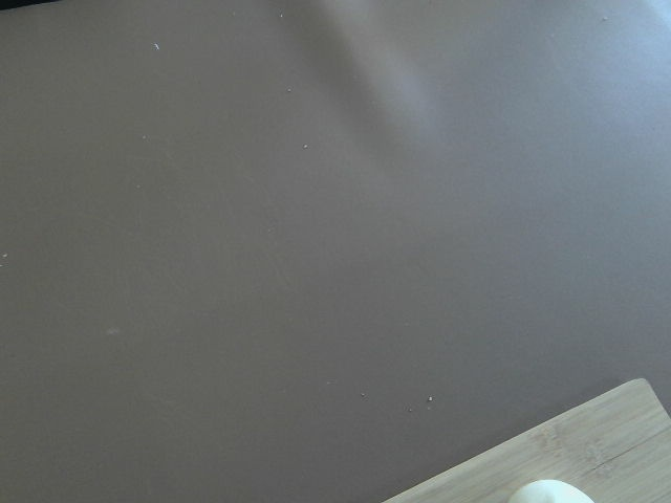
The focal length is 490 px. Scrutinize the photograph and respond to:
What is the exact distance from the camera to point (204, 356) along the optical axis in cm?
31.5

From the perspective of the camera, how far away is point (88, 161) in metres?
0.36

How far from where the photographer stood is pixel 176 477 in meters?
0.28

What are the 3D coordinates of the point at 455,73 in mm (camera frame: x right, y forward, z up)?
(108, 442, 164)

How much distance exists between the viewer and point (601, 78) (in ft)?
1.51

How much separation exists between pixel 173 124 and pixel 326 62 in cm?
14.4

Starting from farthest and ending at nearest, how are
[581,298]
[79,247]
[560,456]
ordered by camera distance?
[581,298]
[79,247]
[560,456]

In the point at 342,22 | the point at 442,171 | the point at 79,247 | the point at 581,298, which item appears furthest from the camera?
the point at 342,22

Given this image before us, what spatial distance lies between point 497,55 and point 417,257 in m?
0.23

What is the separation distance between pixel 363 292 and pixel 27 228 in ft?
0.78

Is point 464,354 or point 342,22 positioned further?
point 342,22

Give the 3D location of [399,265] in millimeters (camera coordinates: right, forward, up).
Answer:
(47, 358, -8)

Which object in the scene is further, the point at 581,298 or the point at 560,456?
the point at 581,298

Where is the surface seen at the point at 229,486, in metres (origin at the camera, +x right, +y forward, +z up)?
(-0.063, 0.287, -0.137)

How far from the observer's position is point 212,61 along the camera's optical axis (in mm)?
415

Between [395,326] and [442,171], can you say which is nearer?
[395,326]

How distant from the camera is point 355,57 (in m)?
0.44

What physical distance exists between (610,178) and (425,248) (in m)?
0.18

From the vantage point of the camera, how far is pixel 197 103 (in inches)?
15.57

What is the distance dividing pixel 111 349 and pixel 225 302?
0.08m

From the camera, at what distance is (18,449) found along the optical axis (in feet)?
0.92

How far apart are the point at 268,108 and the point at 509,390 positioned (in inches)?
11.12

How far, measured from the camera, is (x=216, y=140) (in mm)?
383
